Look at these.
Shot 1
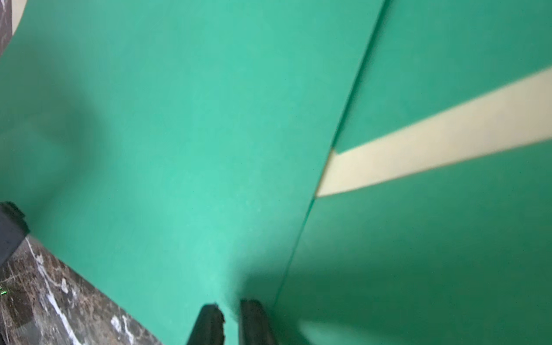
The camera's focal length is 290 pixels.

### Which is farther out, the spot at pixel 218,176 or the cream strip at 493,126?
The spot at pixel 218,176 is further away.

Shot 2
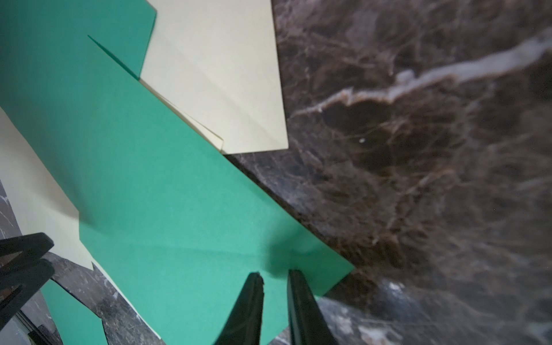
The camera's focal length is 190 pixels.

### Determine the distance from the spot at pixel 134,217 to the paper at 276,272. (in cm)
Looks like 11 cm.

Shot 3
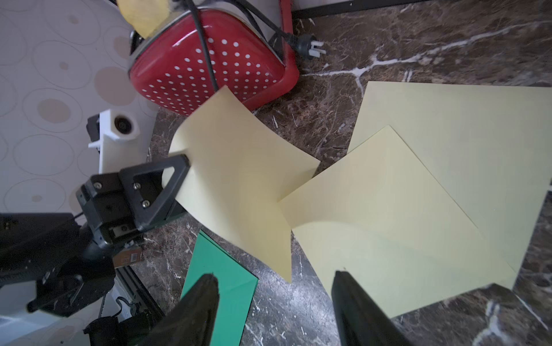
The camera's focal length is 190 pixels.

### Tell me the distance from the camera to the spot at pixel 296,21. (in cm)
I'd say 38 cm.

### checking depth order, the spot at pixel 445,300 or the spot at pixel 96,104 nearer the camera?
Going with the spot at pixel 445,300.

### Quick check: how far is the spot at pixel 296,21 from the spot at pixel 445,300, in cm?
Best guess: 47 cm.

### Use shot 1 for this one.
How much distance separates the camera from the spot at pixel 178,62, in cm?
Roughly 9 cm.

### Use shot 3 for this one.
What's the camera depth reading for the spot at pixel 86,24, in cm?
50 cm, roughly.

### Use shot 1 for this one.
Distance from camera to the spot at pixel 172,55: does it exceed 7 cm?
yes

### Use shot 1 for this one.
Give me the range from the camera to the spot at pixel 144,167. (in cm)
The camera is 11 cm from the spot at pixel 144,167.

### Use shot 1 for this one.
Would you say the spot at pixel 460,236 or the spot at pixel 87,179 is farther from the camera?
It would be the spot at pixel 87,179.

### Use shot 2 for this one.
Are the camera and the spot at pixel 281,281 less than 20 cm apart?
yes

